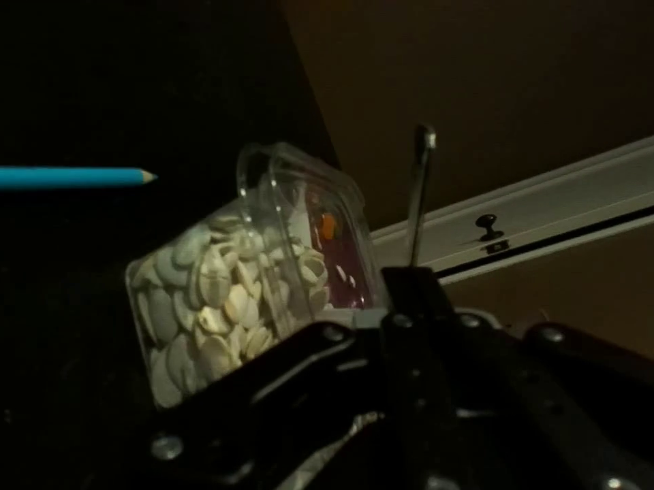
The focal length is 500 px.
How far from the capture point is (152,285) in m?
0.165

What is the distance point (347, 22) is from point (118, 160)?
116.9 cm

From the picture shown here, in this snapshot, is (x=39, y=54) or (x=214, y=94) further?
(x=214, y=94)

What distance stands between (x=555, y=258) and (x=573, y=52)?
57.4cm

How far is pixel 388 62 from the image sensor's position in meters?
1.330

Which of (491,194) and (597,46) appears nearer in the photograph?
(597,46)

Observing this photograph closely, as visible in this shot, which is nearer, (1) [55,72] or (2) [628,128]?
(1) [55,72]

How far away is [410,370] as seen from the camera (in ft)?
0.326

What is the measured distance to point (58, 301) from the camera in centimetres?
14.4

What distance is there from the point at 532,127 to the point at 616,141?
328mm

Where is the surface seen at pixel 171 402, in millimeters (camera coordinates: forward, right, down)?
(163, -51, 52)

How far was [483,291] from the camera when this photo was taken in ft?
4.336

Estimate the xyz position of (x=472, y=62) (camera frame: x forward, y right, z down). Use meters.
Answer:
(1.363, 0.391, -0.492)

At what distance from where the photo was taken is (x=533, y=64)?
4.576ft

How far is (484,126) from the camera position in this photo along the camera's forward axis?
1.517m

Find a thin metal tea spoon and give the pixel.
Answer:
(417, 210)

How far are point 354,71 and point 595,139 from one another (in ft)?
2.773

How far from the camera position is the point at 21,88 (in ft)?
0.511
